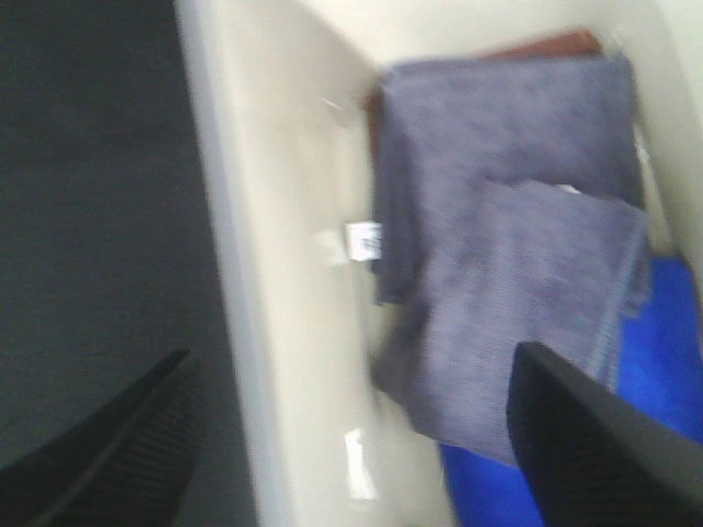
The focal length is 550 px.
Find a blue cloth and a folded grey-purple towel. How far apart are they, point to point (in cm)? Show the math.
Blue cloth: pixel (659, 363), depth ≈ 35.4 cm
Folded grey-purple towel: pixel (516, 276), depth ≈ 36.0 cm
Gap in the image plane ≈ 10.5 cm
Depth gap = 36.0 - 35.4 = 0.6 cm
Total distance = sqrt(gap in the image plane^2 + depth gap^2) = sqrt(10.5^2 + 0.6^2) = 10.5 cm
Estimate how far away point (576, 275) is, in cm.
35.1
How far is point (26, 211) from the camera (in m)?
0.46
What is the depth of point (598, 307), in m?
0.34
